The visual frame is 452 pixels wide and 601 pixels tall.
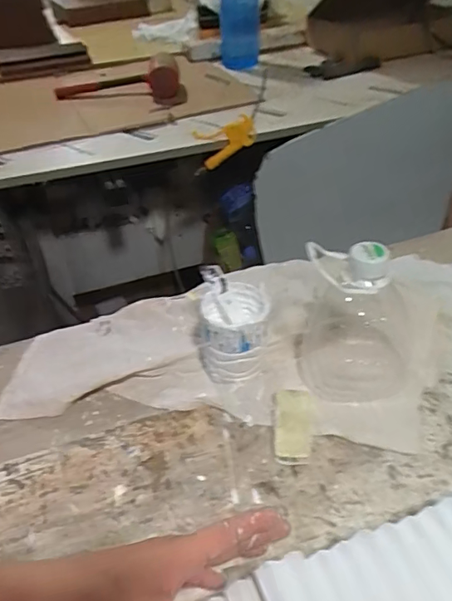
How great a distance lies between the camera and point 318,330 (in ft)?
1.794

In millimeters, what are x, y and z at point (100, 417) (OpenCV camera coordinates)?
(-124, 115, 494)

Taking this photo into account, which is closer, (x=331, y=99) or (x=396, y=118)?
(x=396, y=118)

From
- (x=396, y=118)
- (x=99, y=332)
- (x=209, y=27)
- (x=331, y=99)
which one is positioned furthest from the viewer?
(x=209, y=27)

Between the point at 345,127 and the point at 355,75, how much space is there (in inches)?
10.29

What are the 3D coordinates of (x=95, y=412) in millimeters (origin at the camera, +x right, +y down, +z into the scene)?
(-130, 112, 499)

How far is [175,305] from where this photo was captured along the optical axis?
60.3 centimetres

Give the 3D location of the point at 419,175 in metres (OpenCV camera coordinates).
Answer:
(0.484, -0.313, 1.272)

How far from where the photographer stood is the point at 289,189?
3.790ft

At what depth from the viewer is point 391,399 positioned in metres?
0.490

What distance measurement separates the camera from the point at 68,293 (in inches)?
64.00

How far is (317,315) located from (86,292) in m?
1.214

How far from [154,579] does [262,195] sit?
951 millimetres

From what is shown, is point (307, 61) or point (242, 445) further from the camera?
point (307, 61)

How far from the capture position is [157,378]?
524 mm

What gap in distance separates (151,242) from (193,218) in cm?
15.0

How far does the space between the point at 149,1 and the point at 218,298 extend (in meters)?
1.631

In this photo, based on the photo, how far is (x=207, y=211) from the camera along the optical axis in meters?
1.515

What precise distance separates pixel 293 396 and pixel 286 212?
2.632ft

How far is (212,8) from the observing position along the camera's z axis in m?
1.392

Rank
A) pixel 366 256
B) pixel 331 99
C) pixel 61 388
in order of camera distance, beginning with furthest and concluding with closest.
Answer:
pixel 331 99, pixel 61 388, pixel 366 256

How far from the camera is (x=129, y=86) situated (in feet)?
4.155

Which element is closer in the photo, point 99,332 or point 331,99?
point 99,332
